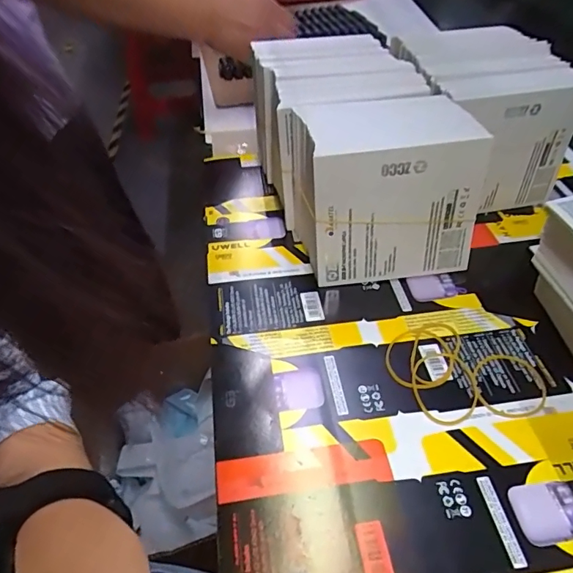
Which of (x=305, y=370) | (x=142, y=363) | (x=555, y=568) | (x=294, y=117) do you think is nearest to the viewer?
(x=555, y=568)

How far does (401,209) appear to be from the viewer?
0.344m

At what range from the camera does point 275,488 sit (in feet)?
0.888

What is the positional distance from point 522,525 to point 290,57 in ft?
1.309

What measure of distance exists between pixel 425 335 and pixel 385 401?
66mm

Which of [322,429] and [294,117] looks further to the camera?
[294,117]

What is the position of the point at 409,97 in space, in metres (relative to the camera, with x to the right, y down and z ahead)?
(0.095, -0.146, 0.368)

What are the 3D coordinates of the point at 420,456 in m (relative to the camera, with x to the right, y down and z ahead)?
(0.078, 0.099, 0.280)

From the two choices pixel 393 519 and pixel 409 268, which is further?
pixel 409 268

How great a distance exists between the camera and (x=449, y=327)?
348mm

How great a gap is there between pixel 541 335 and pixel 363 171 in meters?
0.177

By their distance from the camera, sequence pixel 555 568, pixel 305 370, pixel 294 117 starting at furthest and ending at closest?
pixel 294 117 → pixel 305 370 → pixel 555 568

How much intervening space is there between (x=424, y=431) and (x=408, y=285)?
133 millimetres

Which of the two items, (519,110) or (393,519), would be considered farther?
(519,110)

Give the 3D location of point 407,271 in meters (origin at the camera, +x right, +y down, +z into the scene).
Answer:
(0.097, -0.012, 0.380)

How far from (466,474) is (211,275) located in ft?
0.778

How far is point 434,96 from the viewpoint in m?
0.372

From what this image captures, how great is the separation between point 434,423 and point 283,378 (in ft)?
0.326

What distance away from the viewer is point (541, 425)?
292 millimetres

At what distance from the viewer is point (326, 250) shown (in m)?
0.368

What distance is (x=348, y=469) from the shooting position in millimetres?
276

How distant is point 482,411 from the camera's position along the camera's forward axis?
30.0 centimetres

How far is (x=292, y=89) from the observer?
403mm
